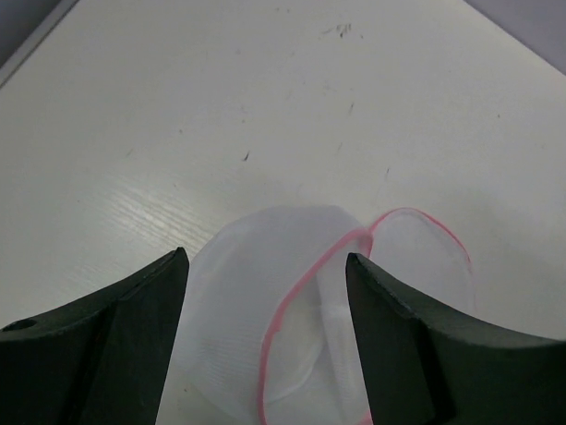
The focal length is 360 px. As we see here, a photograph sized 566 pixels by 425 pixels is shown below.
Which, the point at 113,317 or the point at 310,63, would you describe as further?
the point at 310,63

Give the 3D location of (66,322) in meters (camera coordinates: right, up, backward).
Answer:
(-0.046, -0.024, -0.076)

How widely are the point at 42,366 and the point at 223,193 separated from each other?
0.304 metres

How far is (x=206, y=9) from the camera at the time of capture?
400mm

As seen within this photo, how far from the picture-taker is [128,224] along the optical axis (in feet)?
1.076

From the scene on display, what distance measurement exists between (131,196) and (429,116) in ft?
1.201

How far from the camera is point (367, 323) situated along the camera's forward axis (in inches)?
4.55

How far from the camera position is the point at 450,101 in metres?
0.475

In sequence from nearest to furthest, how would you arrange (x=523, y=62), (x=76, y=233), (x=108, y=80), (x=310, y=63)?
1. (x=76, y=233)
2. (x=108, y=80)
3. (x=310, y=63)
4. (x=523, y=62)

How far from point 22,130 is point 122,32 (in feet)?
0.453

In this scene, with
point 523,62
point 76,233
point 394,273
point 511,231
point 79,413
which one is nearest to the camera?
point 79,413

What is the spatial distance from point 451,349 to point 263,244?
0.303m

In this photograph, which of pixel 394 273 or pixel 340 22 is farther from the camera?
pixel 340 22

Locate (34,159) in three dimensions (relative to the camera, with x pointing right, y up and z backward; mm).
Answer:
(-221, 47, -317)

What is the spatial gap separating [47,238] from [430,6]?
1.802 ft

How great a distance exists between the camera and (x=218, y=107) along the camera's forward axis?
0.379 metres

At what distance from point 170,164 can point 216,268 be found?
0.110 metres

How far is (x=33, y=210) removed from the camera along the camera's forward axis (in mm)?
308

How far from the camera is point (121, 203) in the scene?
1.083 ft

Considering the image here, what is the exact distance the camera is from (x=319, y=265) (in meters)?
0.372

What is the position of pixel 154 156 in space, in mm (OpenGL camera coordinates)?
(-124, 54, -348)

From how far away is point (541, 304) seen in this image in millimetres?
446
